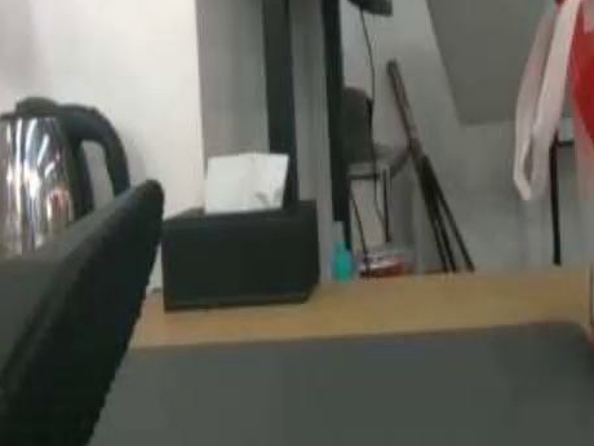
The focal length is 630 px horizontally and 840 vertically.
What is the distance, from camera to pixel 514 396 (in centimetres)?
51.3

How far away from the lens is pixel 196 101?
0.985 metres

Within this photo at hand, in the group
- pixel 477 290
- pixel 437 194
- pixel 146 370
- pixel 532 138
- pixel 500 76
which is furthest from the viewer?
pixel 437 194

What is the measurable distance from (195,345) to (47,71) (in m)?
0.503

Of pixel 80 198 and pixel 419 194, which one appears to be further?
pixel 419 194

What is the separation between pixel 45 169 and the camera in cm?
91.6

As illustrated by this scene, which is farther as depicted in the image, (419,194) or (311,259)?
(419,194)

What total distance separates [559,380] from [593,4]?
25.0 centimetres

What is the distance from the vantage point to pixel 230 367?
664mm

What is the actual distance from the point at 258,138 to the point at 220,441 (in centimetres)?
73.4

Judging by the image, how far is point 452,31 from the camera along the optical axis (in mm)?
1916

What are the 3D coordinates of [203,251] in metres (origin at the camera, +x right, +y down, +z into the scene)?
(-0.121, 0.029, 0.879)

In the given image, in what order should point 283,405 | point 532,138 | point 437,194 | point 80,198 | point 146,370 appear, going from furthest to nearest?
1. point 437,194
2. point 80,198
3. point 146,370
4. point 283,405
5. point 532,138

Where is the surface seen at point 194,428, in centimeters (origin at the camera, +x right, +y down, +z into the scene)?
(-8.0, 12.5, 54.2)

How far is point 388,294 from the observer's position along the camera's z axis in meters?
0.860

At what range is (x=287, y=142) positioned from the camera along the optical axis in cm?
108.2

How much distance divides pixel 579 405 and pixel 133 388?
405 mm

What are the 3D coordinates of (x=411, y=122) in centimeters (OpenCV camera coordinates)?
(53.8, -34.3, 287.1)

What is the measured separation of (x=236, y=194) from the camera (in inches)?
36.25

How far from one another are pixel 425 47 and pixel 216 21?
7.504ft

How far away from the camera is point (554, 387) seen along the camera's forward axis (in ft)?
1.701

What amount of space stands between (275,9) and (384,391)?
63.0 centimetres

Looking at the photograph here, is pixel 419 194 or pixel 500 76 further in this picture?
pixel 419 194
